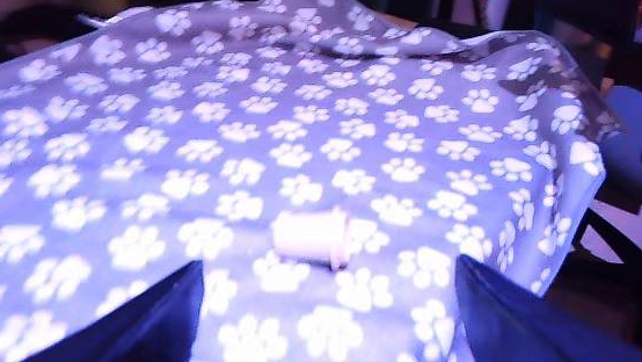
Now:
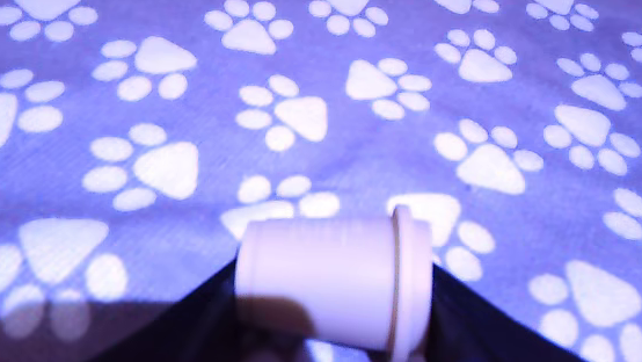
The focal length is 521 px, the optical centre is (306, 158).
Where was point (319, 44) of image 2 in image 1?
[323, 163]
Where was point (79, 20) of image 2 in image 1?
[215, 152]
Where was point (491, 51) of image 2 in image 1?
[412, 168]
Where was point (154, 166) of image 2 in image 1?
[244, 206]
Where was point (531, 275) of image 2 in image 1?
[400, 251]
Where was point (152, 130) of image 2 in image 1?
[244, 193]
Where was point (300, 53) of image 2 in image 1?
[313, 166]
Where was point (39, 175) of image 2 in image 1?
[199, 206]
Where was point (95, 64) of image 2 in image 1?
[221, 169]
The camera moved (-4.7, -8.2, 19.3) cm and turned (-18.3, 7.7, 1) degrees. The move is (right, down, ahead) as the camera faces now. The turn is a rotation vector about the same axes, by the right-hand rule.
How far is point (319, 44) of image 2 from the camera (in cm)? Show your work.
In image 1: (323, 163)
Lens distortion: small
Corrected for the turn = (323, 163) rotated by (18.3, -7.7, -1) degrees = (250, -9)
Parallax in x = 250 - 319 = -69 px
Pixels from centre = 250 - 306 = -56 px
Depth = (focal length · move right - pixels from centre · move ahead) / parallax = (521 · (-4.7) - (-56) · 19.3) / (-69) = (-2448.7 - (-1080.8)) / (-69) = -1367.9 / (-69) = 19.8 cm
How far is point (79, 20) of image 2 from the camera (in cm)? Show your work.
In image 1: (215, 152)
Lens distortion: small
Corrected for the turn = (215, 152) rotated by (18.3, -7.7, -1) degrees = (131, -22)
Parallax in x = 131 - 79 = 52 px
Pixels from centre = 131 - 306 = -175 px
Depth = (focal length · move right - pixels from centre · move ahead) / parallax = (521 · (-4.7) - (-175) · 19.3) / 52 = (-2448.7 - (-3377.5)) / 52 = 928.8 / 52 = 17.9 cm
